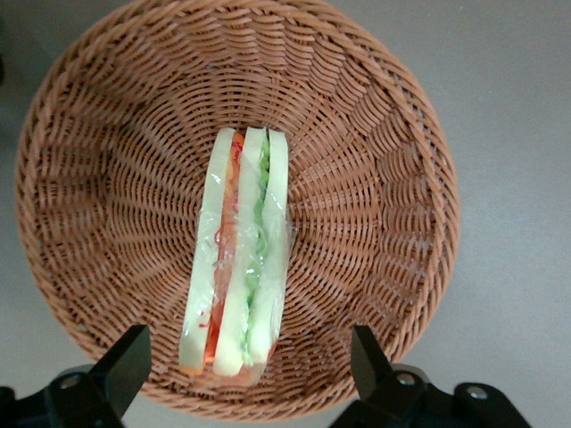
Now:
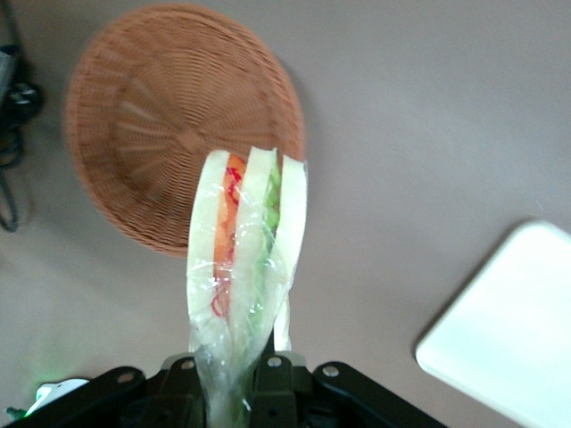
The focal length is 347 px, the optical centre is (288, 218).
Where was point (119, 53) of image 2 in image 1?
[162, 49]
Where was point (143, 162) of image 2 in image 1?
[142, 229]
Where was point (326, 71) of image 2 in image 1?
[485, 177]
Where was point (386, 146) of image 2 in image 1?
[536, 311]
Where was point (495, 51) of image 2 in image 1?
out of view
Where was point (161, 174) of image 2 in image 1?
[167, 255]
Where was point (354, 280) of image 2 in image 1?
out of view
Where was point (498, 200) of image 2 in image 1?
out of view
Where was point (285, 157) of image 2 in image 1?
moved
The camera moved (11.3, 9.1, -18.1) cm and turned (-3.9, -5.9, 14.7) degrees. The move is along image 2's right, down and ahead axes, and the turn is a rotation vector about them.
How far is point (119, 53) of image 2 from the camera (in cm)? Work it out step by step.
In image 1: (162, 49)
Lens distortion: small
Corrected for the turn = (162, 49) rotated by (3.9, 5.9, -14.7) degrees = (156, 59)
Shift in x = 156 - 119 = 37 px
Pixels from centre = 156 - 288 = -132 px
Depth = (focal length * move right - pixels from centre * move ahead) / shift = (347 * 11.3 - (-132) * (-18.1)) / 37 = (3921.1 - 2389.2) / 37 = 1531.9 / 37 = 41.4 cm
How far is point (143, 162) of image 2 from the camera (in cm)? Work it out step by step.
In image 1: (142, 229)
Lens distortion: small
Corrected for the turn = (142, 229) rotated by (3.9, 5.9, -14.7) degrees = (187, 236)
Shift in y = 236 - 162 = 74 px
Pixels from centre = 236 - 218 = 18 px
Depth = (focal length * move down - pixels from centre * move ahead) / shift = (347 * 9.1 - 18 * (-18.1)) / 74 = (3157.7 - (-325.8)) / 74 = 3483.5 / 74 = 47.1 cm
